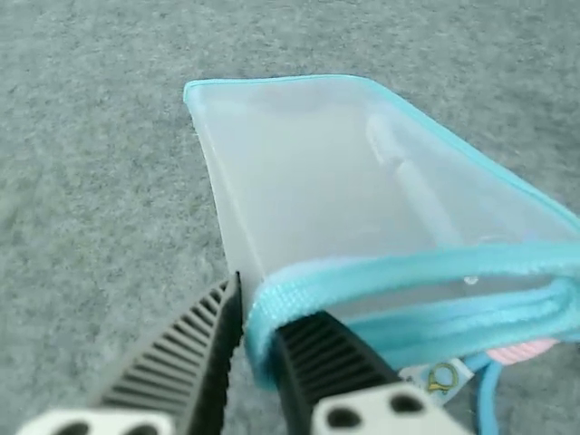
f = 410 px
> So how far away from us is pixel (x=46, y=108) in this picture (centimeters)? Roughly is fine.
Roughly 25 centimeters from the viewpoint.
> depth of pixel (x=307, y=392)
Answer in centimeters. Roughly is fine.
8 centimeters, roughly.
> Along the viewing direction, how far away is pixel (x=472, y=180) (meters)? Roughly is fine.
0.21 meters from the camera.
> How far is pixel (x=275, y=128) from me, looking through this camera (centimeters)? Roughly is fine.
22 centimeters.
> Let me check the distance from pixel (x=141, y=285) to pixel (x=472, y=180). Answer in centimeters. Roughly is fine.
My estimate is 17 centimeters.
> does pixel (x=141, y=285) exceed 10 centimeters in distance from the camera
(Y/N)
Y.
